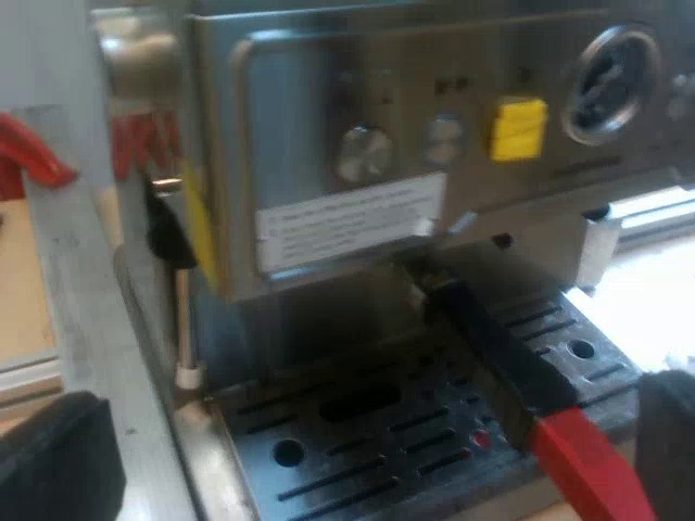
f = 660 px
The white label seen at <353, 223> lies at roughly 22 cm from the camera.
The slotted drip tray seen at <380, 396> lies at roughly 41 cm from the camera.
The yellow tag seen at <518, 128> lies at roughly 23 cm from the camera.
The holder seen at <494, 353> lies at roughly 25 cm from the camera.
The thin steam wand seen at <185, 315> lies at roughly 34 cm from the camera.
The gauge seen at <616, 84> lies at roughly 25 cm from the camera.
